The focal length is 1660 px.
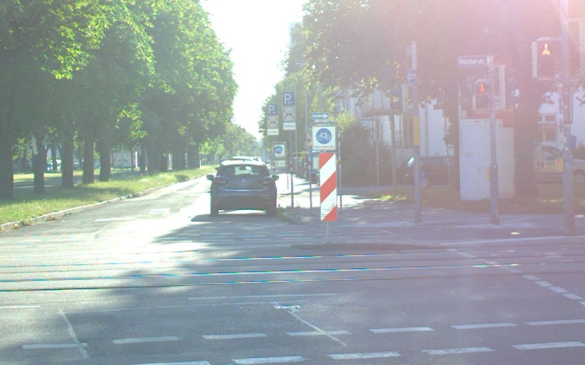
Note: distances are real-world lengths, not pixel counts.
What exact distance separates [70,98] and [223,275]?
49660 millimetres

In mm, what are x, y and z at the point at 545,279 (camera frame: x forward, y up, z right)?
(17723, -1029, 2709)

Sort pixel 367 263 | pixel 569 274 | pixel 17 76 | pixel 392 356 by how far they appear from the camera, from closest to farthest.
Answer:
pixel 392 356, pixel 569 274, pixel 367 263, pixel 17 76

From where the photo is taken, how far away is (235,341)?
1304 centimetres

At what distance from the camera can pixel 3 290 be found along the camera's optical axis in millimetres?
17870

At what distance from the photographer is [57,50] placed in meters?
52.6

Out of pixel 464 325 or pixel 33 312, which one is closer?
pixel 464 325

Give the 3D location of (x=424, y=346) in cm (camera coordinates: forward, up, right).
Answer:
(1257, -124, 100)

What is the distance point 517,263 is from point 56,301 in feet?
20.2

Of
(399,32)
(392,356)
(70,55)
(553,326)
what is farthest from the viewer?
(70,55)

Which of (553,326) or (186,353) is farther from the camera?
(553,326)

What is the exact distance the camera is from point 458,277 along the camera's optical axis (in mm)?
18163

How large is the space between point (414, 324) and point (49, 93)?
178 ft

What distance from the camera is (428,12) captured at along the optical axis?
43.7m

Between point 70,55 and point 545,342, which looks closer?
point 545,342

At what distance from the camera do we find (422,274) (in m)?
18.8

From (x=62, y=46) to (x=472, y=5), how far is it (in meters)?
24.4

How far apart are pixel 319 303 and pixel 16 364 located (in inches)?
163

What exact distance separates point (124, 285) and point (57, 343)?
4.87 m

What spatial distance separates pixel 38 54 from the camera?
5250 centimetres

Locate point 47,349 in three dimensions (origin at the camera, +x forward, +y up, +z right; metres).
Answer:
(12.87, -1.29, -1.90)

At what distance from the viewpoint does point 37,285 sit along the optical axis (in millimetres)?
18487

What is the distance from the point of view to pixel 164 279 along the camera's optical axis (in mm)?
18888
